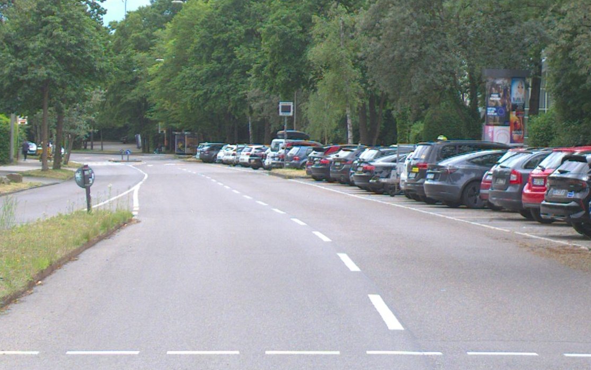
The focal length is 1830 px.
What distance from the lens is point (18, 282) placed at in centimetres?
1702

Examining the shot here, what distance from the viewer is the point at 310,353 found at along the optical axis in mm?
12811

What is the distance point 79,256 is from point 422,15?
1786 inches

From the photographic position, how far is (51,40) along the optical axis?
78655 millimetres

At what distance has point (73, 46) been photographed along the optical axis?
260 ft

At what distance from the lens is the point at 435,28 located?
215 feet

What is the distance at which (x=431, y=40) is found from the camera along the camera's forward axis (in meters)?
65.7

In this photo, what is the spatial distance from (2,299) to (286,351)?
3.51 meters

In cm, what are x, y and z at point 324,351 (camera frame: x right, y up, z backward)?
(21, -119, -1316)

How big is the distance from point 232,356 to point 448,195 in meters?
31.8

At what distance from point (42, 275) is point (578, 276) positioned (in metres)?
6.22

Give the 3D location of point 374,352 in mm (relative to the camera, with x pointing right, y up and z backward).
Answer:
(576, -1199, -13235)

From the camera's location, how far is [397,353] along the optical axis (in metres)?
12.9

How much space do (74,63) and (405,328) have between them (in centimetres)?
6581

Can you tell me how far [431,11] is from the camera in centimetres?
6596

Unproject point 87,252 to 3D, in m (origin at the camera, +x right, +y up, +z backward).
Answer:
(-2.55, -0.82, -22.42)

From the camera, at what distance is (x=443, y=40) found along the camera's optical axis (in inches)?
2617
